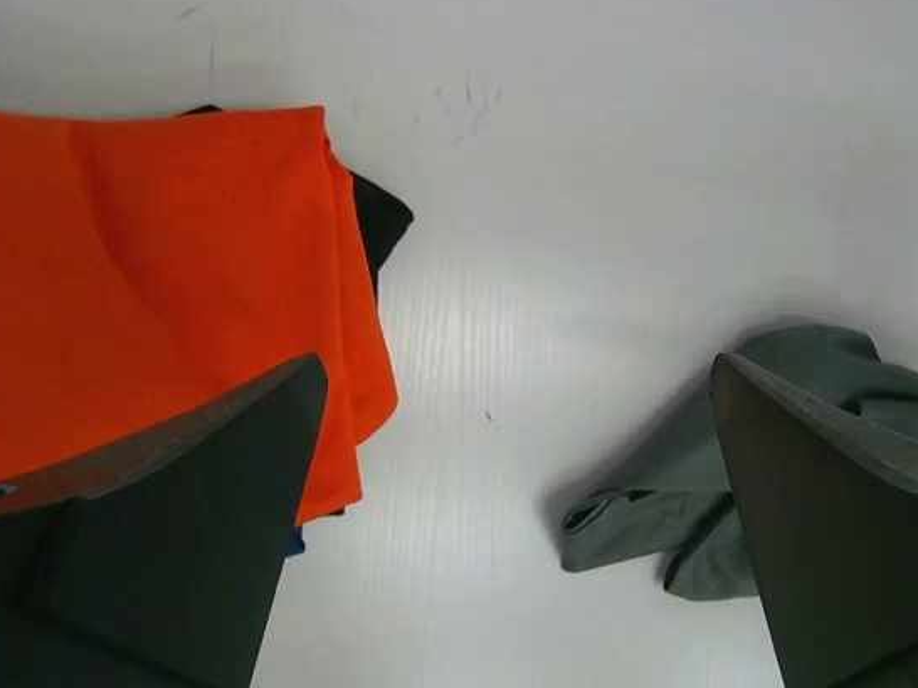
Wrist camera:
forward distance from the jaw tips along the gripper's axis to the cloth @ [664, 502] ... 10.2 cm.
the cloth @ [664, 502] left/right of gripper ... Right.
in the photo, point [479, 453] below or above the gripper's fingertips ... Below.
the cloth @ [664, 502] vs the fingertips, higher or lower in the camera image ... Lower.
